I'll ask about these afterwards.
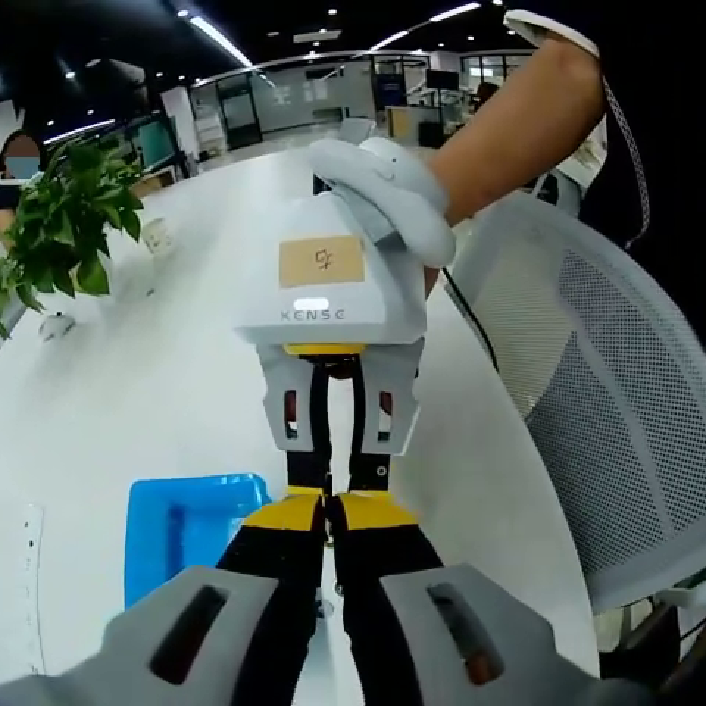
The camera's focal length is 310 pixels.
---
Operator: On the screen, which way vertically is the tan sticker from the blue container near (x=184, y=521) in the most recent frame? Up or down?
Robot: Up
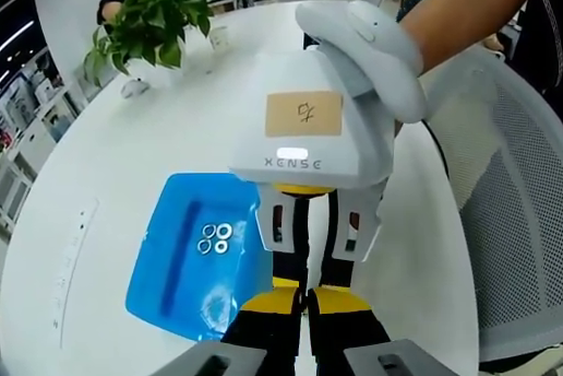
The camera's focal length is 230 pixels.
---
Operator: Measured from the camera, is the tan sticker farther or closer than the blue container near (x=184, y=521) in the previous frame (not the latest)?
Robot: Closer
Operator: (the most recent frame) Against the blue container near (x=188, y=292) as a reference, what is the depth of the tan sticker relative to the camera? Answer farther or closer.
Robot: Closer
